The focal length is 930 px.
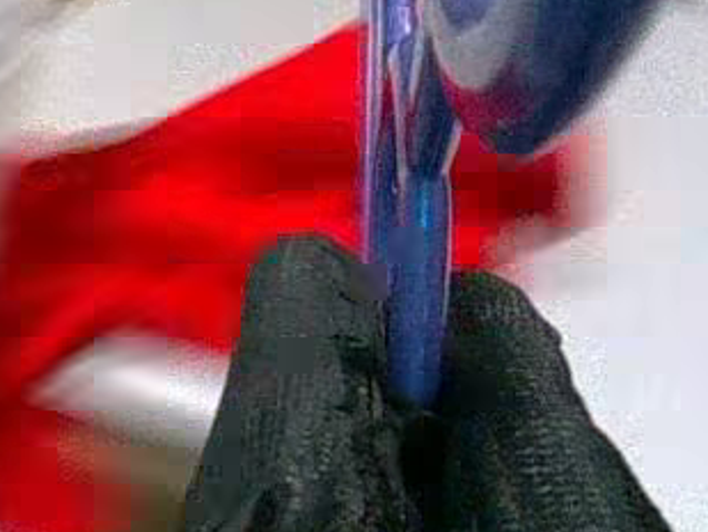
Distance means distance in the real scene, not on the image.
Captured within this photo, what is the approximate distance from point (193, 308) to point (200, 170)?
8.3 cm

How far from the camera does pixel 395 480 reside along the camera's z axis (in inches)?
2.64

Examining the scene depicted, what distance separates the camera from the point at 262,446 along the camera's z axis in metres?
0.064

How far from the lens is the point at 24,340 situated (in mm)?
377

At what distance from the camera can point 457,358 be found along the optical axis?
79mm

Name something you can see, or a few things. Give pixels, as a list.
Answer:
- hanger [397,170]

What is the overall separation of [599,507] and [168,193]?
39.4cm

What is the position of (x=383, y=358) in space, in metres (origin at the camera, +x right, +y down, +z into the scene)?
(0.003, 0.008, 0.079)

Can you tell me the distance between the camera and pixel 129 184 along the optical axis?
43.9 centimetres

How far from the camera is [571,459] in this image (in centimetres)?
6.6

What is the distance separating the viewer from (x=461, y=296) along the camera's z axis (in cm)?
8.7

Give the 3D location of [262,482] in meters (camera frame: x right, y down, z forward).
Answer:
(-0.006, 0.014, 0.061)

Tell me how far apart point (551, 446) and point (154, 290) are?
1.133 feet

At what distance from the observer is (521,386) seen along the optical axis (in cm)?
7.3
